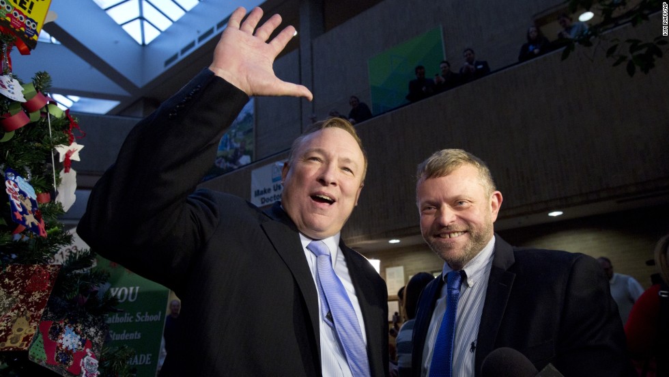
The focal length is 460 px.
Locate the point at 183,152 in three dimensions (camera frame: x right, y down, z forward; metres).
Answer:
(-0.31, -0.07, 0.95)

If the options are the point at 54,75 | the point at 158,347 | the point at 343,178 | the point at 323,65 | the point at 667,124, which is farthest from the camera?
the point at 54,75

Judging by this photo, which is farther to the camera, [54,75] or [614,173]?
[54,75]

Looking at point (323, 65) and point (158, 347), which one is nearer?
point (158, 347)

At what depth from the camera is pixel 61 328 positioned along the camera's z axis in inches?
70.3

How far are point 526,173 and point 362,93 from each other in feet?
17.0

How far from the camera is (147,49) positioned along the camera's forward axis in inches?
637

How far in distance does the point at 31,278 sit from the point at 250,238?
96cm

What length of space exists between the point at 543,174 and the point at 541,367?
4931 mm

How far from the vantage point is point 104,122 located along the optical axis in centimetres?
1405

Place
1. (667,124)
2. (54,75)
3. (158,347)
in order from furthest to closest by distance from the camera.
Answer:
1. (54,75)
2. (667,124)
3. (158,347)

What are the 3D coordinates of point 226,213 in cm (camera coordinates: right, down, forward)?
(-29, 7, 126)

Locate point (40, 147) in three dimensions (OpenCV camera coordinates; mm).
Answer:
(-1196, -168, 1868)

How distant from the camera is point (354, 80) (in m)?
10.6

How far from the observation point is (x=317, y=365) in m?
1.17

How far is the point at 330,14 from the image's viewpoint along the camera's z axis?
12.5 m

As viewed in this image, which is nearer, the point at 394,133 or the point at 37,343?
the point at 37,343

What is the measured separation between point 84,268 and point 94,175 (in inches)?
517

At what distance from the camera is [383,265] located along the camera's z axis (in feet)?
30.2

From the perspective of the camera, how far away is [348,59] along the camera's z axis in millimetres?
10727

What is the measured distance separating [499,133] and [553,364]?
5.28 metres

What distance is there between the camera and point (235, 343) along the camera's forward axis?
109cm

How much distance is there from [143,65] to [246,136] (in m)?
6.14
